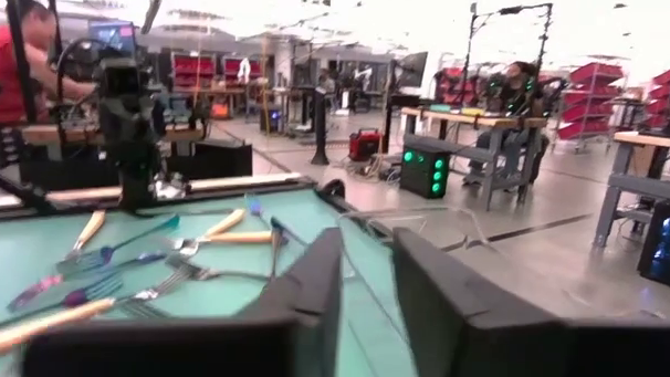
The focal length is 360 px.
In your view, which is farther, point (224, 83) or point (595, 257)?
point (224, 83)

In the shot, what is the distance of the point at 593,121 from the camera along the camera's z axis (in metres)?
4.773

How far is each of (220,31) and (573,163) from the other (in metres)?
5.370

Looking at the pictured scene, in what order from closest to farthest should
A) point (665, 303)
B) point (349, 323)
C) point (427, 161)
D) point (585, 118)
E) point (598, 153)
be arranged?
point (349, 323) → point (665, 303) → point (427, 161) → point (585, 118) → point (598, 153)

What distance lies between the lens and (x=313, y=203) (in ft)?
2.504

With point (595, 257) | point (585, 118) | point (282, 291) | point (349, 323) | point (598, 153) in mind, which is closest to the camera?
point (282, 291)

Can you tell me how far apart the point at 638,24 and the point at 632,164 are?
3125 millimetres

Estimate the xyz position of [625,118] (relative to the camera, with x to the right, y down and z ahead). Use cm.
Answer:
(389.5, -93.4, 486.1)

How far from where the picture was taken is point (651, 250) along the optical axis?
2.350 m

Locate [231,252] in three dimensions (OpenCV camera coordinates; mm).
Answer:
(-154, 96, 532)

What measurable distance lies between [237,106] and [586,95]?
4.793 meters

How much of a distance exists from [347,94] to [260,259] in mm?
5223

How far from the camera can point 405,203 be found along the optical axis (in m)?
3.575

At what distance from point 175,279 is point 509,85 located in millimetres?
3523

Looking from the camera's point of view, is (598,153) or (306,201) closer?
(306,201)

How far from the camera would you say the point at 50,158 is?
186.5cm

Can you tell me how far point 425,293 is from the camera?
81mm

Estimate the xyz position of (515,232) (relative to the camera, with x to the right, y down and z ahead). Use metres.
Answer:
(1.480, 0.363, 2.965)

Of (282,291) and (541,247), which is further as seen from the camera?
(541,247)

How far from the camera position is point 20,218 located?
23.66 inches

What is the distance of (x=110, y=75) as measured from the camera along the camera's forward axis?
1.672ft

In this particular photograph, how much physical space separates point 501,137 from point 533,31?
52.46 inches

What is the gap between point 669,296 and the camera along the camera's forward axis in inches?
85.02
